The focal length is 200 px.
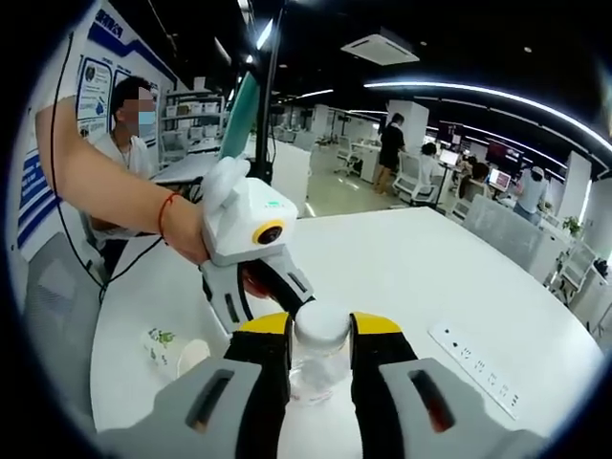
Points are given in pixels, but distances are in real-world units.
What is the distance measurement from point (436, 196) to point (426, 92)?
3.711 m

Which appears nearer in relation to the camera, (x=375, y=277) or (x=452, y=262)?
(x=375, y=277)

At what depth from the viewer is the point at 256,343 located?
0.240 feet

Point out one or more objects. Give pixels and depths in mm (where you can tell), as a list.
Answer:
- person (124, 134)
- cap (322, 330): 94 mm
- small crumpled packet (172, 349): 144 mm
- white power strip (478, 368)

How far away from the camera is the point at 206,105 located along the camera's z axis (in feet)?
10.969

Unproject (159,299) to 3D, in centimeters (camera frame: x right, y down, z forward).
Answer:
(-27.7, 13.4, 25.4)

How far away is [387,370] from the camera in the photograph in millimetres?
52

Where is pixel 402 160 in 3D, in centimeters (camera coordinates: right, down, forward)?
(121.4, -90.3, 259.8)

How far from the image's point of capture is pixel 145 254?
339 mm

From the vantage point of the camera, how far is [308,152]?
1.936 metres

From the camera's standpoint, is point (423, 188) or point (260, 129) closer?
point (260, 129)

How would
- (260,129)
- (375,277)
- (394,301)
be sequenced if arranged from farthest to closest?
1. (260,129)
2. (375,277)
3. (394,301)

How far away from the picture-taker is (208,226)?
0.491ft

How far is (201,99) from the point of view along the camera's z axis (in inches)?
128.16

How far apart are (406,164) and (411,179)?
224 millimetres

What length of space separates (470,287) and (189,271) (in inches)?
25.32

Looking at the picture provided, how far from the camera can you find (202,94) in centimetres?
320.8

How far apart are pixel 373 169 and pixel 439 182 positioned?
1.492m
